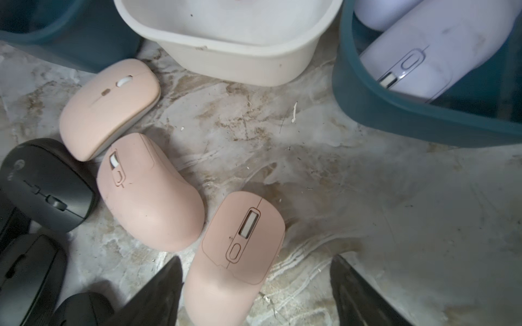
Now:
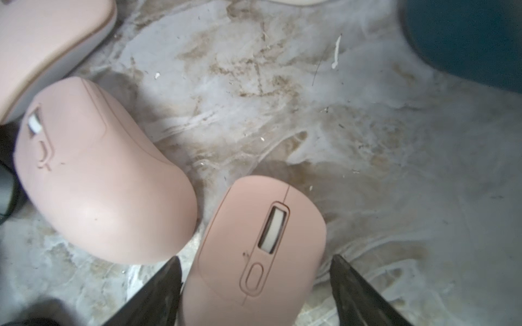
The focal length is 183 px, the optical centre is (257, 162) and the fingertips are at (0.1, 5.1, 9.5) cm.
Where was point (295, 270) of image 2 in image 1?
[262, 249]
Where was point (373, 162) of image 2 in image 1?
[321, 182]
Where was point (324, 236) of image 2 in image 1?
[283, 229]
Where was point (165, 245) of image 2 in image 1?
[184, 236]
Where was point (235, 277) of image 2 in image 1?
[223, 251]
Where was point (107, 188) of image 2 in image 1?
[153, 198]
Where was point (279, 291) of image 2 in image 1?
[251, 261]
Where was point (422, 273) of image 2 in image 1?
[361, 262]
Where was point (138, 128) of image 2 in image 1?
[169, 162]
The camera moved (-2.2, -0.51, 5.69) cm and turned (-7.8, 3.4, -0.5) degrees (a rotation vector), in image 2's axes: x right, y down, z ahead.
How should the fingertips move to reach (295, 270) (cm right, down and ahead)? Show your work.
Same point in image 1: (262, 249)
Lens distortion: small
With the camera's turn undone = (262, 249) rotated by (7.8, -3.4, 0.5) degrees = (251, 220)
Disparity in y = 220 - 270 = -50 px
Pixels from centre = 220 - 162 = 58 px
Depth = (focal length * move down - pixels from centre * move ahead) / disparity = (183 * (-0.51) - 58 * 5.69) / (-50) = (-93.33 - 330.02) / (-50) = -423.35 / (-50) = 8.5 cm
Right of the camera: about 1.8 cm
Down from the camera: about 4.7 cm
From the fingertips = (right, down, depth) - fingertips = (1.8, 4.7, 8.5) - (0.1, 5.1, 9.5) = (1.7, -0.4, -1.0) cm
If I closed now, would that point be between the fingertips? yes
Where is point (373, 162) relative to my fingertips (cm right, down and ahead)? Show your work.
Same point in image 1: (321, 182)
Lens distortion: small
With the camera's turn undone = (321, 182) rotated by (7.8, -3.4, 0.5) degrees = (309, 157)
Disparity in x = 309 - 373 = -64 px
Pixels from centre = 309 - 257 = 52 px
Depth = (focal length * move right - pixels from centre * move ahead) / disparity = (183 * (-2.2) - 52 * 5.69) / (-64) = (-402.6 - 295.88) / (-64) = -698.48 / (-64) = 10.9 cm
Right of the camera = (x - centre x) * depth / focal length = (373 - 257) * 10.9 / 183 = 6.9 cm
Down from the camera = (y - centre y) * depth / focal length = (162 - 162) * 10.9 / 183 = 0.0 cm
From the fingertips = (right, down, depth) - fingertips = (6.9, 0.0, 10.9) - (0.1, 5.1, 9.5) = (6.8, -5.1, 1.4) cm
If I closed now, would that point be between the fingertips? no
